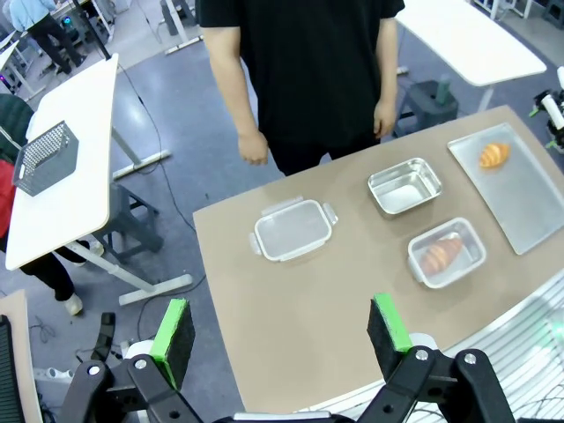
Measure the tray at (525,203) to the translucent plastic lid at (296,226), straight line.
Approx. 0.706 m.
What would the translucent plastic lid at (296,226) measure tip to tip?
Approx. 0.232 m.
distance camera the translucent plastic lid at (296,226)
Approx. 0.836 m.
